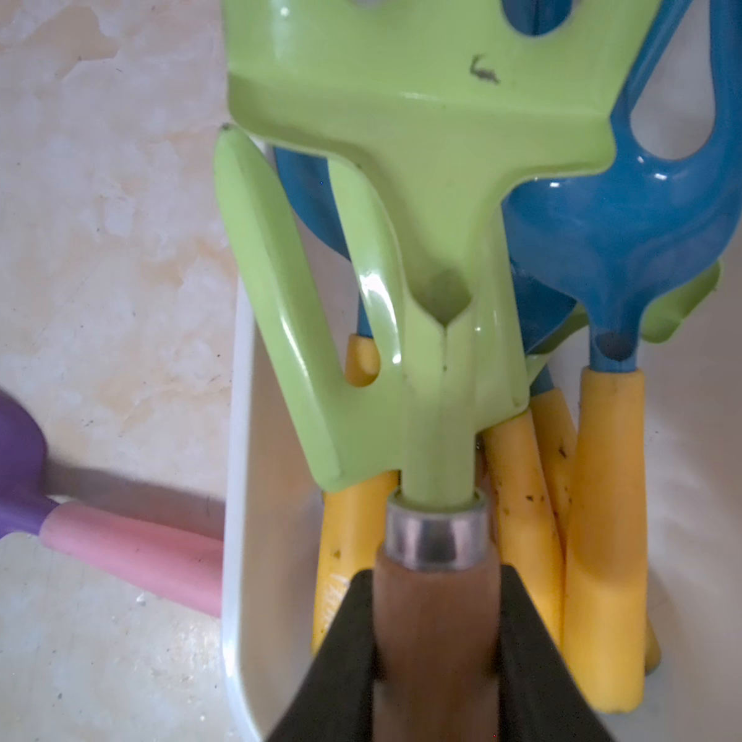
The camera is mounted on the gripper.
Q: Is the yellow handle near 606,521 beyond where the jaws end up after a 2 inches advance along their pointing direction?
A: no
Q: Follow the gripper's pointing line: does it get within 1.1 inches of the yellow handle near 606,521?
A: no
